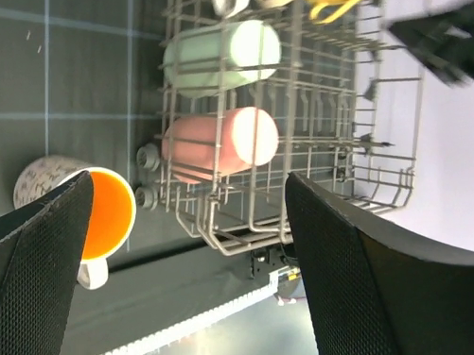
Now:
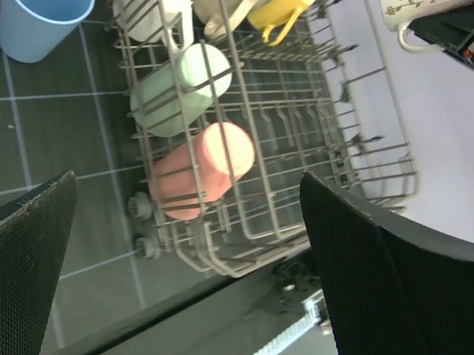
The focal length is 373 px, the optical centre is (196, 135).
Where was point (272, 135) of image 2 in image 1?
[288, 114]
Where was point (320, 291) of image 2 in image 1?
[288, 268]
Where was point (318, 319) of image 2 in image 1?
[277, 290]
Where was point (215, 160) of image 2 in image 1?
[240, 146]
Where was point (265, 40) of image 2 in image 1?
[312, 15]
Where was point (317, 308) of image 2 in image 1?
[280, 280]
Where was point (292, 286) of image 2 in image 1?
[264, 258]
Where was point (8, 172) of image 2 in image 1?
[28, 96]
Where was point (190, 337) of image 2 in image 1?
[162, 285]
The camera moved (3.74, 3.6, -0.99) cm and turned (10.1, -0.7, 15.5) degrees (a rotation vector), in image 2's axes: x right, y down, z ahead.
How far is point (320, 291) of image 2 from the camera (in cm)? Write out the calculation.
Match in image 1: (288, 268)
Lens distortion: small
Without the rotation = (288, 268) rotated by (-10.1, 0.7, -15.5) degrees = (344, 314)
Disparity in x = 344 - 320 = 24 px
Pixels from centre = 344 - 196 = 148 px
Depth = (focal length * move right - pixels from centre * move ahead) / disparity = (373 * 3.74 - 148 * (-0.99)) / 24 = (1395.02 - (-146.52)) / 24 = 1541.54 / 24 = 64.2 cm
